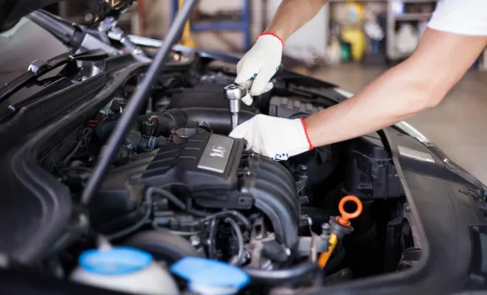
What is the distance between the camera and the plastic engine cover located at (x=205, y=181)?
Around 4.9 ft
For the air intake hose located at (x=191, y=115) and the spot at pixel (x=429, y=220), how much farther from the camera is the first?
Around 1.7 ft
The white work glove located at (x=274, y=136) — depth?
Around 5.9 ft
